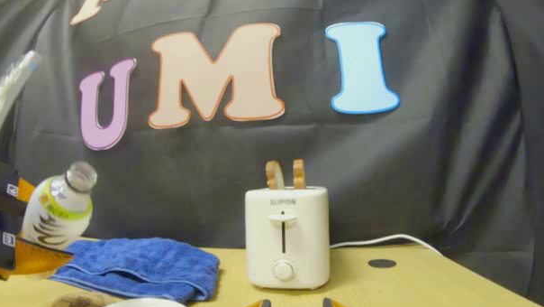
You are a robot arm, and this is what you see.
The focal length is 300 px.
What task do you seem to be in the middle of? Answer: A bottle is being handled at the left, perhaps to pour from it or move it, though the exact task isn't clear.
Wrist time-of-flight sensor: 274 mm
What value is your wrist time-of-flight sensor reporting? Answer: My wrist time-of-flight sensor is reporting 274 mm.
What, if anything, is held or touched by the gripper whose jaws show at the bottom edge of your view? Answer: Nothing that can be seen.
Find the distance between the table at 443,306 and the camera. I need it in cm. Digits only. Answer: 28.8
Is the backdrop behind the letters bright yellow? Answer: No, the backdrop is dark grey or black.
